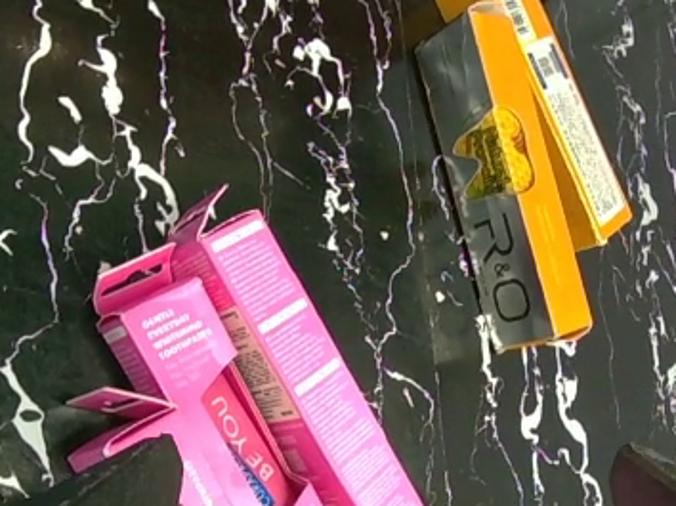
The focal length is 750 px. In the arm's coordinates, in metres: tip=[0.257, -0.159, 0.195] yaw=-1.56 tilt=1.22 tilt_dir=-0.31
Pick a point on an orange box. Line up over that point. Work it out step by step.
Orange box: pixel (591, 191)
Going straight down, the gripper lands at: (89, 498)
Gap right in the image: about 0.272 m
Gap up in the image: about 0.204 m
Image right, in the arm's axes = (cos(yaw), sin(yaw)) = (cos(-1.56), sin(-1.56)) = (0.011, -1.000)
Image up, in the arm's axes = (-sin(yaw), cos(yaw)) = (1.000, 0.011)
Move = gap right * image right + gap up * image up = 0.272 * (0.011, -1.000) + 0.204 * (1.000, 0.011) = (0.207, -0.270) m
Target = tip + move = (0.257, -0.159) + (0.207, -0.270) = (0.464, -0.429) m
Length of the move = sqrt(0.207^2 + (-0.270)^2) = 0.340 m
Lined up before the move (within 0.02 m)? 0.340 >= 0.02, so no
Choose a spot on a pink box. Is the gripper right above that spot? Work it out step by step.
Pink box: pixel (327, 434)
Going straight down, the gripper lands at: (89, 498)
Gap right in the image: about 0.083 m
Gap up in the image: about 0.030 m
Image right, in the arm's axes = (cos(yaw), sin(yaw)) = (cos(-1.56), sin(-1.56)) = (0.011, -1.000)
Image up, in the arm's axes = (-sin(yaw), cos(yaw)) = (1.000, 0.011)
Move = gap right * image right + gap up * image up = 0.083 * (0.011, -1.000) + 0.030 * (1.000, 0.011) = (0.031, -0.083) m
Target = tip + move = (0.257, -0.159) + (0.031, -0.083) = (0.288, -0.242) m
Length of the move = sqrt(0.031^2 + (-0.083)^2) = 0.089 m
Lined up (within 0.02 m)? 0.089 >= 0.02, so no
